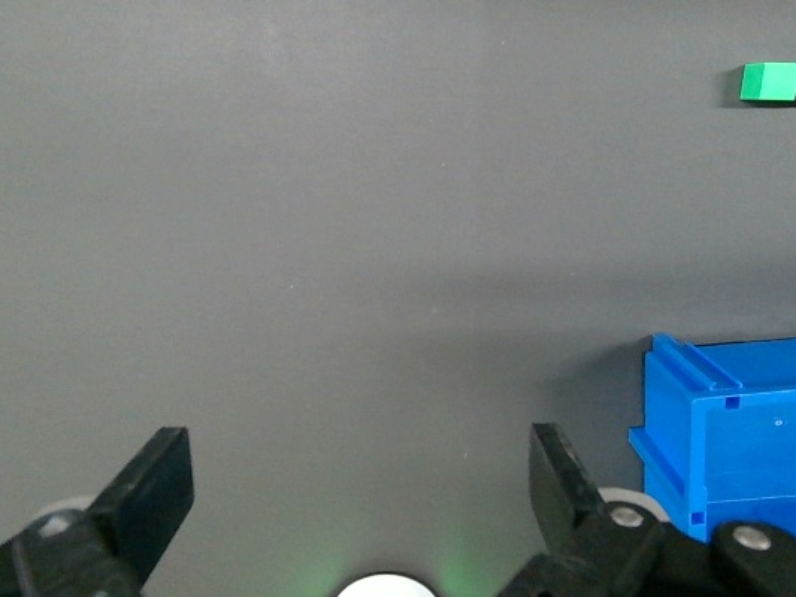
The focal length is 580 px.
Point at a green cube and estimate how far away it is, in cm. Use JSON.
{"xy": [768, 81], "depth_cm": 56.3}
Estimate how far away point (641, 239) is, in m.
0.625
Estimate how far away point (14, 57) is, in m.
0.585
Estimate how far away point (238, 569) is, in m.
0.714
